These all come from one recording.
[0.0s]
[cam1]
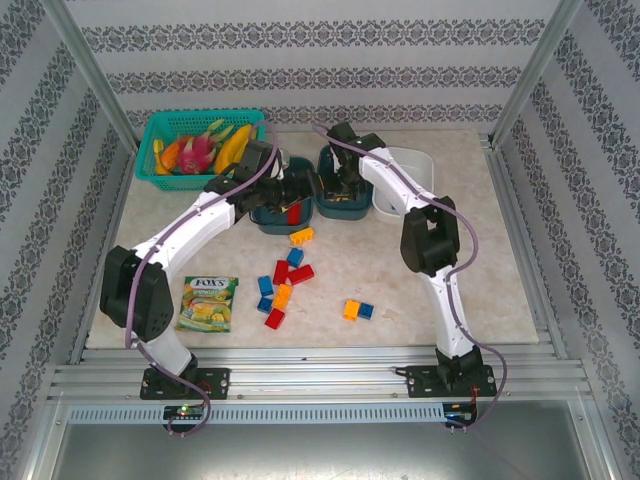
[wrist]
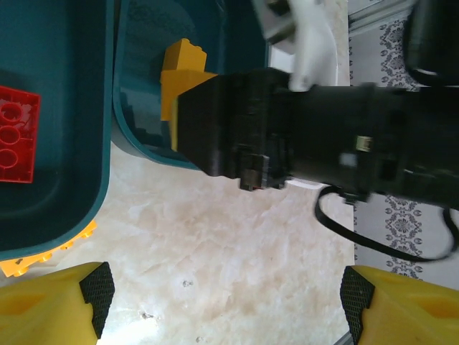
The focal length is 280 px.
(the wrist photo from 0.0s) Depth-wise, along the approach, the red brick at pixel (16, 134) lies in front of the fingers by 12 cm.
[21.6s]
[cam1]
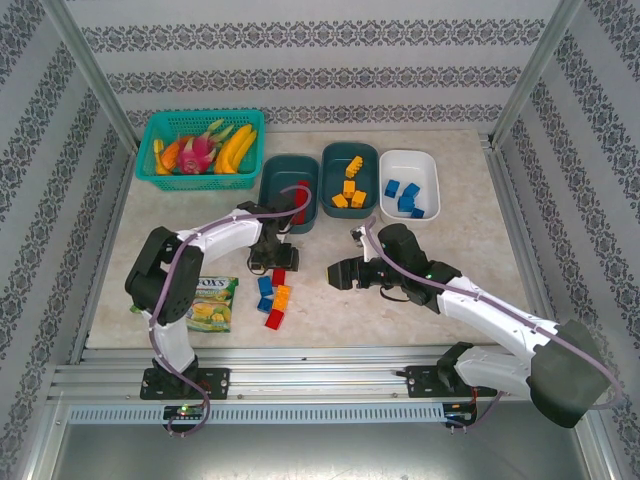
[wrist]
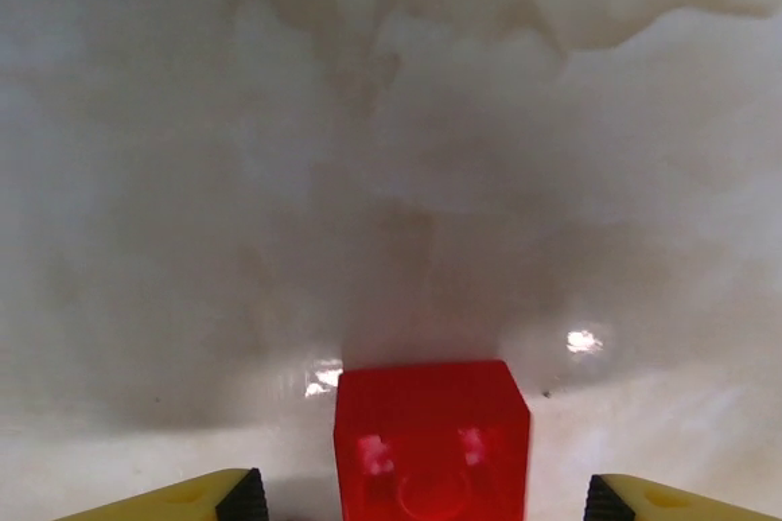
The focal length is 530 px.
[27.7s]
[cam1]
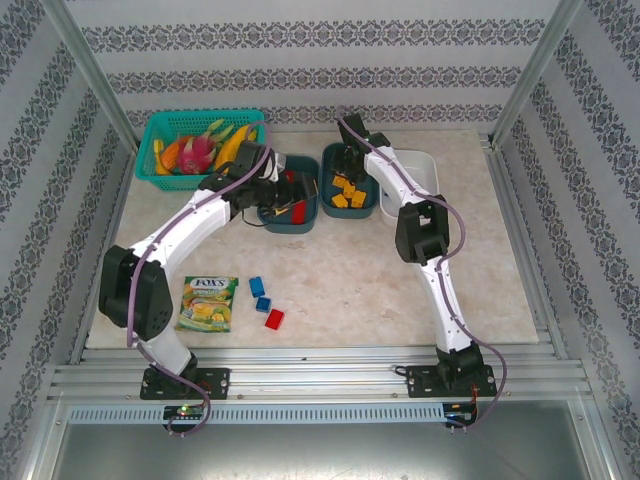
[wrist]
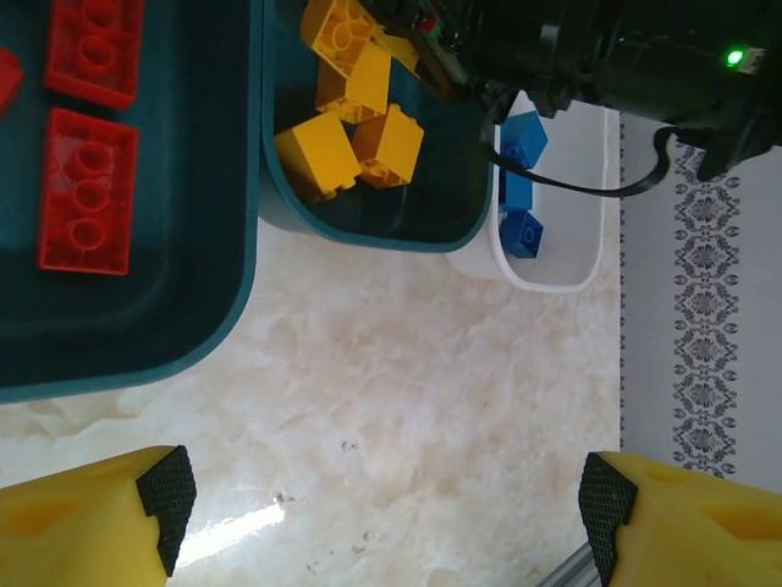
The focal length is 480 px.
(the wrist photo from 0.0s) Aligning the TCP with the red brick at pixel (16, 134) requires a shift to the left.
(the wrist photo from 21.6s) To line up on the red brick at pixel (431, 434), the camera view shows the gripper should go up.
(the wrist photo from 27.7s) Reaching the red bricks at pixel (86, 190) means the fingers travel 13 cm to the left, 2 cm up and 13 cm forward.
